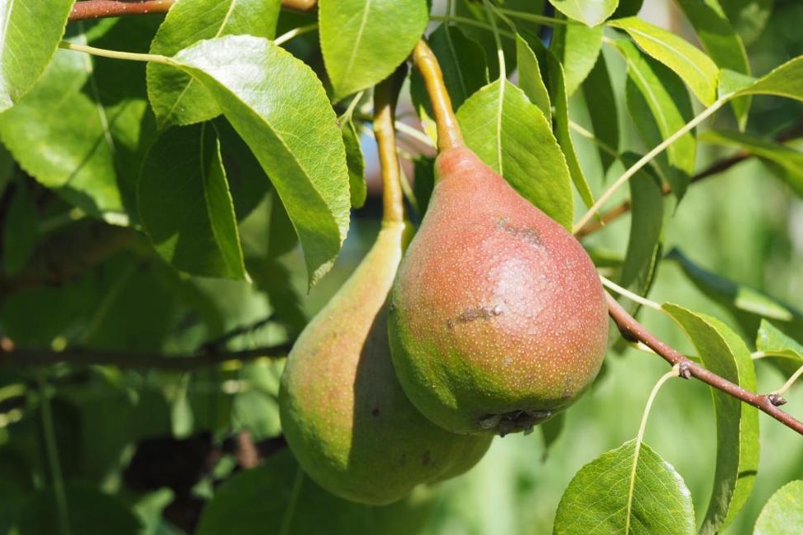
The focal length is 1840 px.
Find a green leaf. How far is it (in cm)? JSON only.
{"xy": [282, 134], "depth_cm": 50.4}
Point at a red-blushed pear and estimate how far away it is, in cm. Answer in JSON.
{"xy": [493, 302], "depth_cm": 49.9}
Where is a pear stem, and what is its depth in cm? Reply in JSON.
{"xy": [388, 152], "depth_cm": 56.8}
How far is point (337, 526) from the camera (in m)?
0.71
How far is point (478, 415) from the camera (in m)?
0.51
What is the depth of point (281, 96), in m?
0.51
